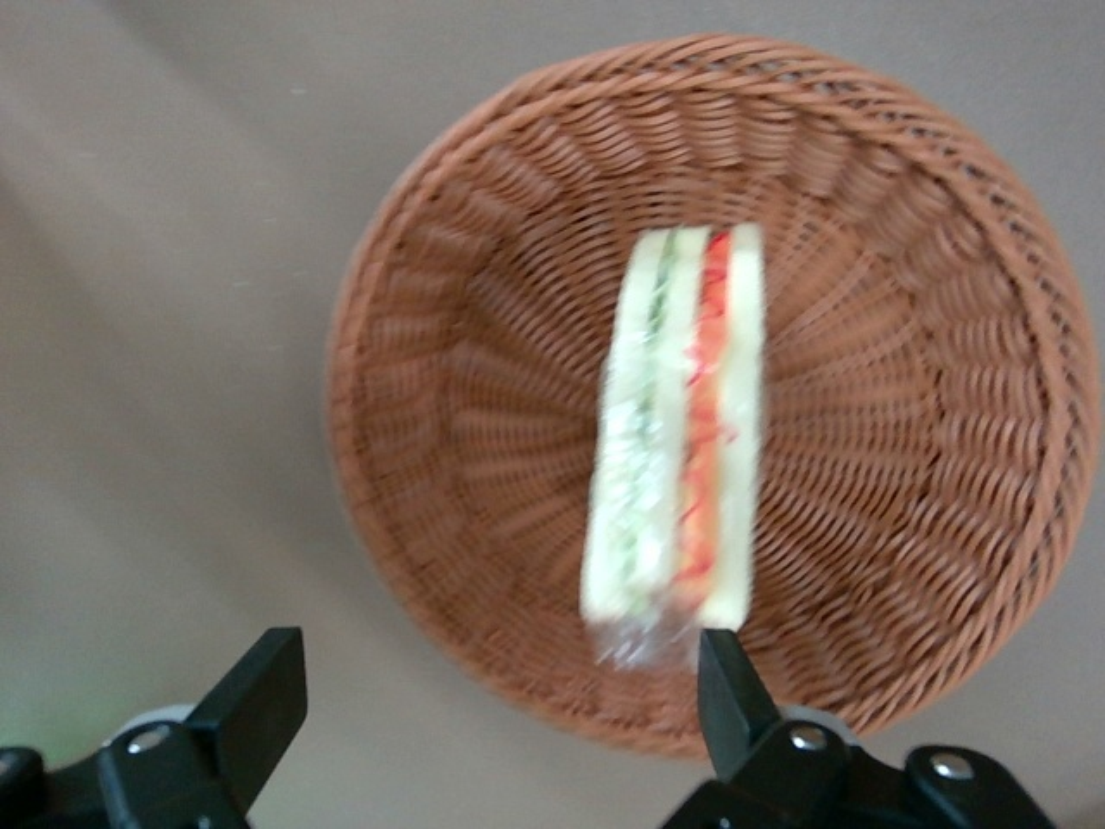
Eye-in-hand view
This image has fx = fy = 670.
Using a camera-centered coordinate system with x right, y up, z backward, where is the sandwich, in meters? [0.039, -0.003, -0.215]
